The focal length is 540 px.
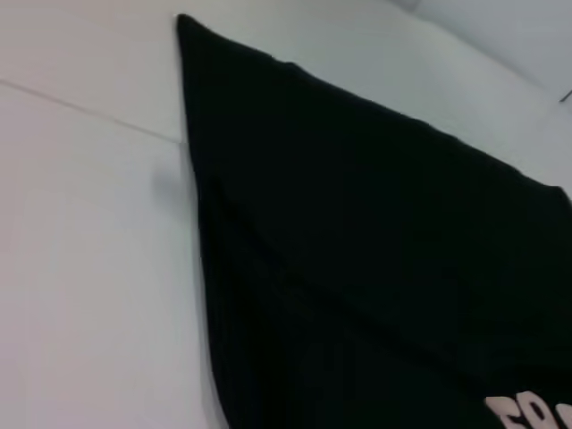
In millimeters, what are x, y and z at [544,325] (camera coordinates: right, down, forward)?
(208, 85, 432)

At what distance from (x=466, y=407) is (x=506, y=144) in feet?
1.630

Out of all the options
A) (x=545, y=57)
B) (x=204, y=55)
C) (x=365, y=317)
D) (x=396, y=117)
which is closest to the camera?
(x=365, y=317)

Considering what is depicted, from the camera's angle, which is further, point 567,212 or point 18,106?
point 567,212

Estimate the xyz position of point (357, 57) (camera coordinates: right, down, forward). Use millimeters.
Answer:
(90, -186, 635)

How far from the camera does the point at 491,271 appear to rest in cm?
44.5

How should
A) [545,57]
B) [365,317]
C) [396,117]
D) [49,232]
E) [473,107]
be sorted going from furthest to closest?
[545,57]
[473,107]
[396,117]
[365,317]
[49,232]

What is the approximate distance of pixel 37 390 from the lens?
0.652ft

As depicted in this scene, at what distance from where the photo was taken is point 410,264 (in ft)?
1.259

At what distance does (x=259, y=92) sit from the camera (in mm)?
435

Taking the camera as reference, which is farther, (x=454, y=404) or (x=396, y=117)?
(x=396, y=117)

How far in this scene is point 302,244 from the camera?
332 mm

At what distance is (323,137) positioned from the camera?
44.3 cm

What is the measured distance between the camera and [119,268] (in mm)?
256

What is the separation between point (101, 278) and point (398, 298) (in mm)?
188

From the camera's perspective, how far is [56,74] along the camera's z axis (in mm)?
320

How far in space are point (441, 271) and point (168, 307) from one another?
22.6 cm

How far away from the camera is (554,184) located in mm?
720

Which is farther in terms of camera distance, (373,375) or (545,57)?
(545,57)

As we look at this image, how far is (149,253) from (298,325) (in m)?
0.084

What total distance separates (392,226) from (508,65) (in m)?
0.804

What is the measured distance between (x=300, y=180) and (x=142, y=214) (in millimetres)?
130

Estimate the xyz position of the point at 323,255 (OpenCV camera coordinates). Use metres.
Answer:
(0.027, 0.023, 0.336)
